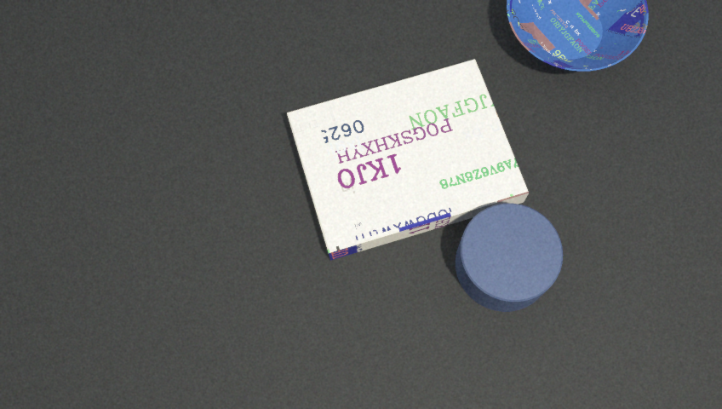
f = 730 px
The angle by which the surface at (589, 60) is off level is 47°.
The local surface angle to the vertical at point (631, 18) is 41°.
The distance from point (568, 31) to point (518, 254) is 0.16 meters.
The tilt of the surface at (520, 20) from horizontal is 48°.
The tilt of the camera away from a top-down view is 19°.
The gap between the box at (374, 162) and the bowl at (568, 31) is 0.03 meters.
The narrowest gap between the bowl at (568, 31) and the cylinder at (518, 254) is 0.09 meters.
